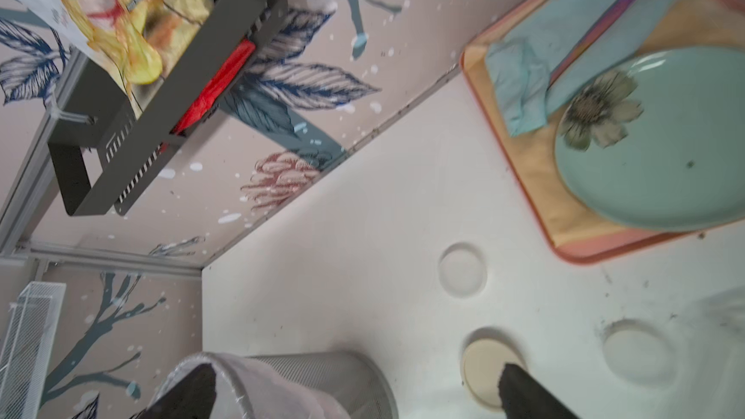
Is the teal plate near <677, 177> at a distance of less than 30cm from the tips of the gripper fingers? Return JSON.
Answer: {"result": false}
